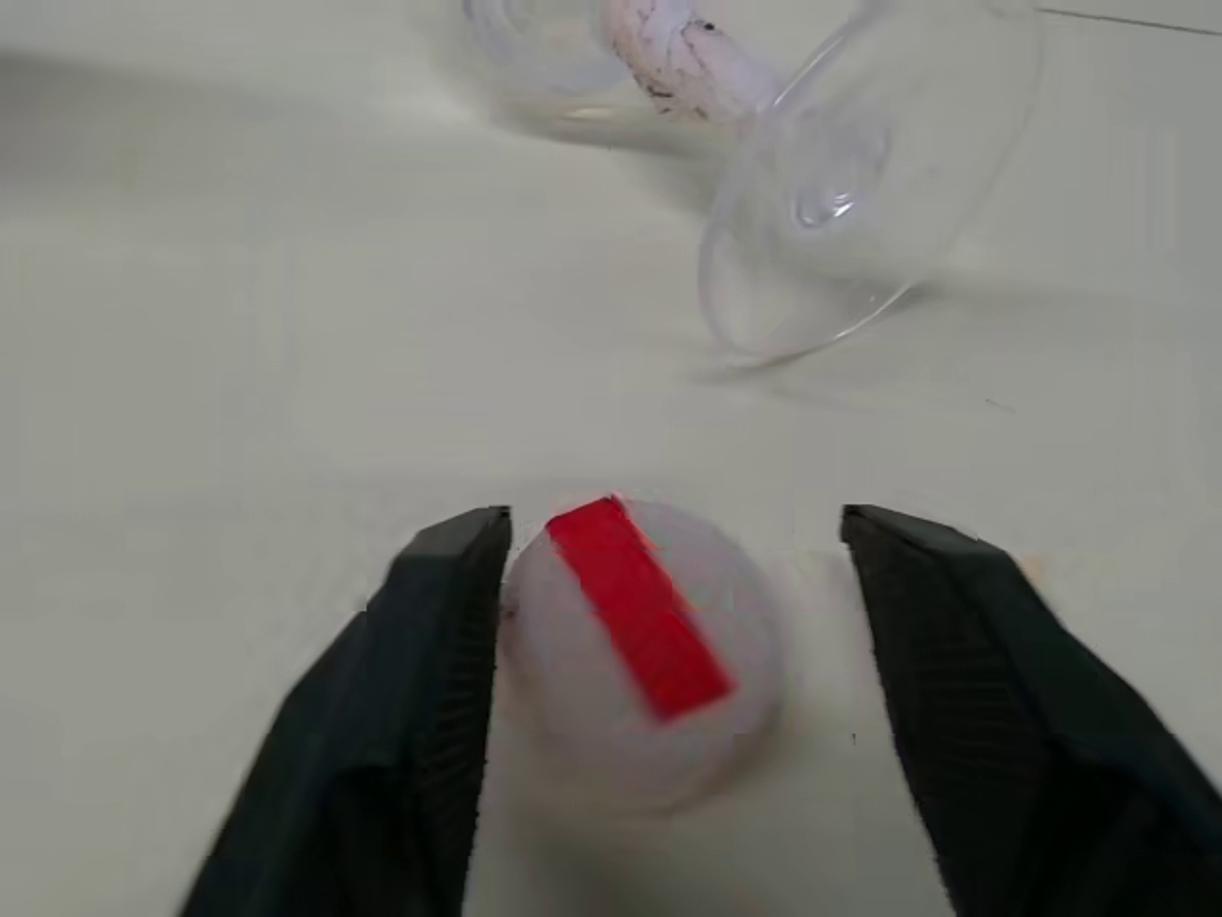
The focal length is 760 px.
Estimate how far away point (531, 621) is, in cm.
9.7
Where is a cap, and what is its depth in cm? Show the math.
Pixel: (648, 652)
Opposite edges: (642, 501), (642, 809)
Span in the image = 809 - 501 = 308 px
Actual span ≈ 3.9 cm
Distance from the camera = focal length · actual span / span in the image = 760 · 3.9 / 308 = 9.6 cm
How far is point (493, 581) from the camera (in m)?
0.08
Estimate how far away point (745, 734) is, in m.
0.09
